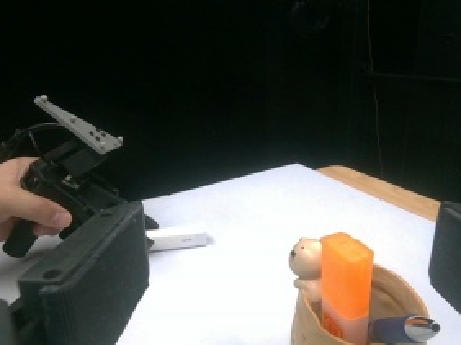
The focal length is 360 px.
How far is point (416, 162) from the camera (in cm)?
144.3
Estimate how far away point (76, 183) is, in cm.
35.9
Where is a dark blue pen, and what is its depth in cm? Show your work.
Pixel: (411, 329)
Endpoints: (403, 316), (403, 342)
Size in pixels = 342 − 316 = 26 px
Actual size ≈ 1.1 cm
Distance = focal length × actual size / size in pixels = 360 × 1.1 / 26 = 15.2 cm
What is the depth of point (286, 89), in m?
1.344
